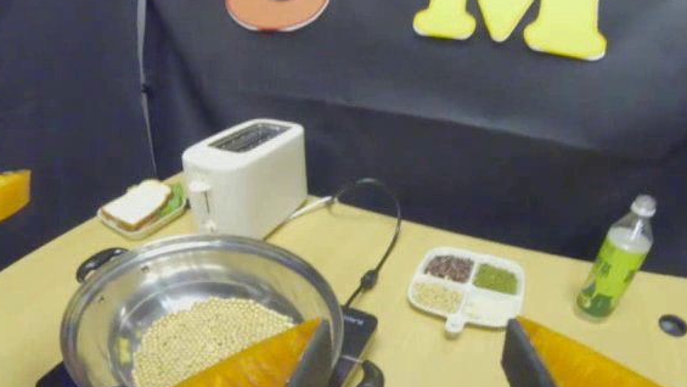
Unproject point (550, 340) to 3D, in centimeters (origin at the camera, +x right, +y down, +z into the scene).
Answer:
(6.9, 5.9, 11.3)

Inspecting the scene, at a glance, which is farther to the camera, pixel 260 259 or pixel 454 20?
pixel 454 20

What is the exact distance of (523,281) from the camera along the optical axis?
0.511 metres

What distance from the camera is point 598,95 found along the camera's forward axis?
54.7cm

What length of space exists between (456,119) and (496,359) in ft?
1.526

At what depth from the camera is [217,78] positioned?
0.837m

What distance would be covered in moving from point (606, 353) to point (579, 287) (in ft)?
0.495

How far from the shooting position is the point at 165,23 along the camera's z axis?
82.0 centimetres

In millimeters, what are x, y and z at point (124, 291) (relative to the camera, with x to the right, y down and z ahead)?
(-230, 114, 347)

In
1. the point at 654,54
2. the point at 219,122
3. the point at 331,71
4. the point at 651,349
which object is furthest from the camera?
the point at 219,122

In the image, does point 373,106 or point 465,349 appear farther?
point 373,106

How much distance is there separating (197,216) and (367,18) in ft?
1.581

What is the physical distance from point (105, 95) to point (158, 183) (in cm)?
36.5

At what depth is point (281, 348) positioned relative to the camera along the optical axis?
12.7cm

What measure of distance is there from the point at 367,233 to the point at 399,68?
337 mm

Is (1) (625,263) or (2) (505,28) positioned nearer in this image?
(1) (625,263)

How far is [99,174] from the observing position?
846 mm

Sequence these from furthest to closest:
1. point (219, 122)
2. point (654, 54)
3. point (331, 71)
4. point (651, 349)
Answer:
point (219, 122), point (331, 71), point (654, 54), point (651, 349)

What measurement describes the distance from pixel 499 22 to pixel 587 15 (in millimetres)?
164

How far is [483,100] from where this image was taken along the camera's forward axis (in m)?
0.639

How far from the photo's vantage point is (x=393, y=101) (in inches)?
27.44

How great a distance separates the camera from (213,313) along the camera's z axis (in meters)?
0.360

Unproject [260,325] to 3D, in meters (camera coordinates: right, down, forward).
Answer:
(-0.083, 0.141, 0.349)
